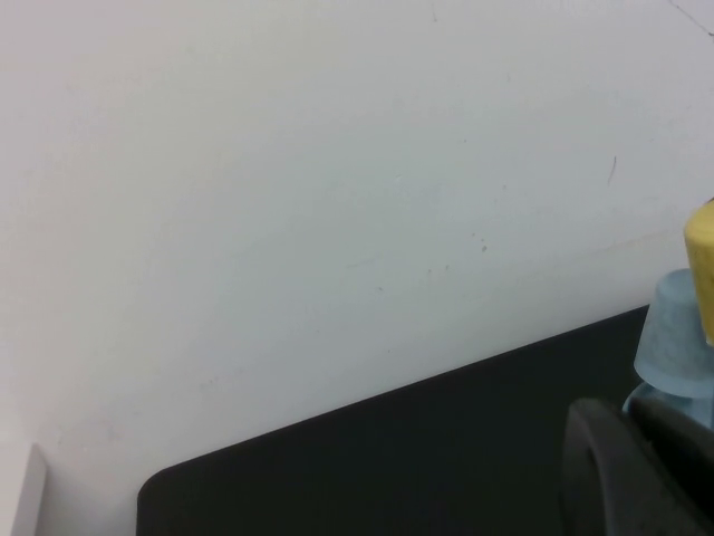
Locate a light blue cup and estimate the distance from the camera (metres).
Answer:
(675, 341), 0.526 metres

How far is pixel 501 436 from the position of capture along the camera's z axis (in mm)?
629

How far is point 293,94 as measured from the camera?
0.56 m

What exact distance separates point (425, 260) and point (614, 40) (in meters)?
0.26

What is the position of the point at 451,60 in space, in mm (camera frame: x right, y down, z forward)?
(79, -184, 586)

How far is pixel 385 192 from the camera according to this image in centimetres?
62.1

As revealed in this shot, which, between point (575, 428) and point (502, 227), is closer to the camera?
point (575, 428)

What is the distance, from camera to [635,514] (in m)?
0.08

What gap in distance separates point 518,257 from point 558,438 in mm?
185

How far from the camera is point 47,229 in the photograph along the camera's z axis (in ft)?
1.80

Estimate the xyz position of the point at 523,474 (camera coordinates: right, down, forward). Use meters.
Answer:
(0.140, 0.170, 0.582)

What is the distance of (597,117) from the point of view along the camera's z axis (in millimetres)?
652

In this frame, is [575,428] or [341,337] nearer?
[575,428]

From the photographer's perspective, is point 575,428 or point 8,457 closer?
point 575,428

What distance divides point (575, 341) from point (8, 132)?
0.57m

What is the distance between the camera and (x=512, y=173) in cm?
65.2

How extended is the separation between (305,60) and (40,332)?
1.047ft

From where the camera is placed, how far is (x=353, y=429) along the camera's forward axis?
2.221ft
